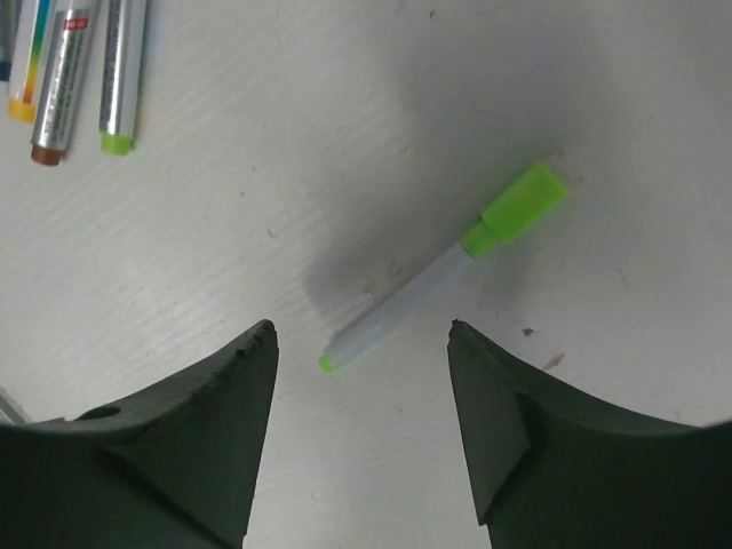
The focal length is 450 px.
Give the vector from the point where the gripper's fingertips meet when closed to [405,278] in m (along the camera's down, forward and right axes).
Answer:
(-0.017, 0.013, 0.015)

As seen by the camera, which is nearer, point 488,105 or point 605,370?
point 488,105

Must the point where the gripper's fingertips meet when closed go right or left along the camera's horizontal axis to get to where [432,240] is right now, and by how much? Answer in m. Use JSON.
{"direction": "right", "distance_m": 0.024}

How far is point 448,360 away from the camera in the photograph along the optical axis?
6.31 inches

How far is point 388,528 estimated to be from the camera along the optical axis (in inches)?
8.13

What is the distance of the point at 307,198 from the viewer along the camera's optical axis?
0.16 metres

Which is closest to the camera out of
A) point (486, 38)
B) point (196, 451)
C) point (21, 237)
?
point (196, 451)

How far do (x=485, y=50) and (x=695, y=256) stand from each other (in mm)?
95

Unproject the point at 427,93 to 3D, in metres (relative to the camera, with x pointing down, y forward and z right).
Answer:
(-0.058, 0.140, 0.019)

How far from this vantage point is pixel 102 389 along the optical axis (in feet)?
0.67

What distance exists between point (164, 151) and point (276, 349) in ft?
0.27

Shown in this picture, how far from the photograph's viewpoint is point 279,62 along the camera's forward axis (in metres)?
0.14

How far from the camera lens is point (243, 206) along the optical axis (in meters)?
0.16

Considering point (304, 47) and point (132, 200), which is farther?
point (132, 200)

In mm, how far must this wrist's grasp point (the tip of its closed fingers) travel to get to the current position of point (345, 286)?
24

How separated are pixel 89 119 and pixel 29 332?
106 millimetres

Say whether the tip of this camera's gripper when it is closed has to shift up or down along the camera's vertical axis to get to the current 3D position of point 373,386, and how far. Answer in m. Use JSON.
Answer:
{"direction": "down", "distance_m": 0.026}

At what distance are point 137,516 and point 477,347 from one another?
0.272ft

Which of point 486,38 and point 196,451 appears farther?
point 486,38

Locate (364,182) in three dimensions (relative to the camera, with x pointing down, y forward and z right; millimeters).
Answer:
(-33, 153, -1)

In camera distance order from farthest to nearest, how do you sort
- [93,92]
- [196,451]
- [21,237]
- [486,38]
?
[21,237] > [93,92] > [486,38] > [196,451]

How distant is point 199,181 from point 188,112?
2.4cm

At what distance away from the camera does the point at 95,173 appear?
168 millimetres

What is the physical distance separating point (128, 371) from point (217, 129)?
118 mm

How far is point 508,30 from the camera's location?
13.0cm

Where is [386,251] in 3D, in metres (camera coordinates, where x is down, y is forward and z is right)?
(-0.010, 0.160, 0.007)

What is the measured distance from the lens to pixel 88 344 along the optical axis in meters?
0.20
